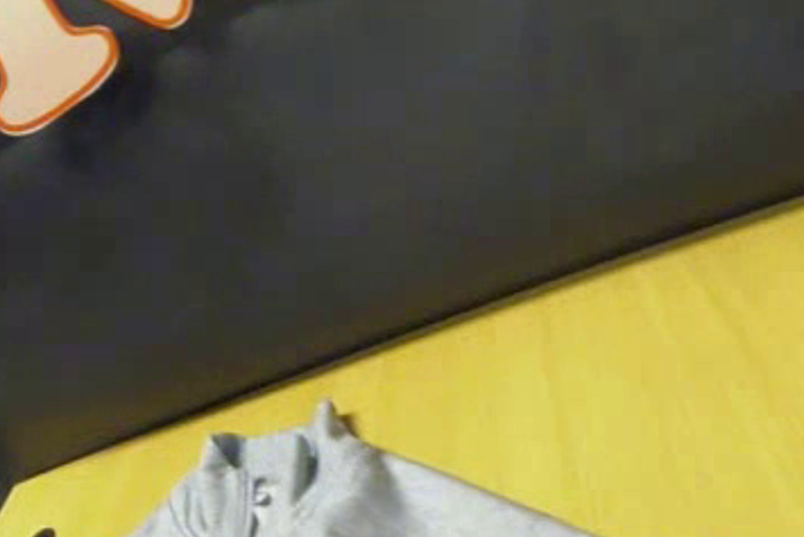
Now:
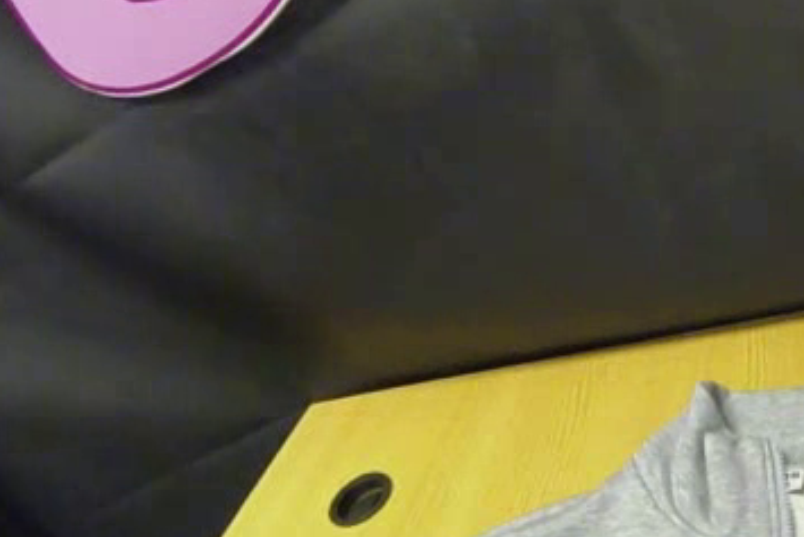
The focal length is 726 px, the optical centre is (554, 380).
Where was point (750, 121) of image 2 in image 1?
[220, 235]
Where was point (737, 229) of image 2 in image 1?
[234, 315]
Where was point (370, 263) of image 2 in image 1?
[9, 373]
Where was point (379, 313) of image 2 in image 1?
[26, 408]
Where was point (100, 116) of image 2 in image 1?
out of view
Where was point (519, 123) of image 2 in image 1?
[73, 262]
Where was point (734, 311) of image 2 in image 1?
[256, 373]
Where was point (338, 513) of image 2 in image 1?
out of view
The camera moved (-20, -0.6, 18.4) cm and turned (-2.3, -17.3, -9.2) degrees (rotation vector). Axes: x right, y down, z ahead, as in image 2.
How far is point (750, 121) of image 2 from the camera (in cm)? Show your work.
Same point in image 1: (220, 235)
Lens distortion: too large to triangulate
Depth ≈ 41.5 cm
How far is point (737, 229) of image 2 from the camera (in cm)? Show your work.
Same point in image 1: (234, 315)
Lens distortion: too large to triangulate
Depth ≈ 46.2 cm
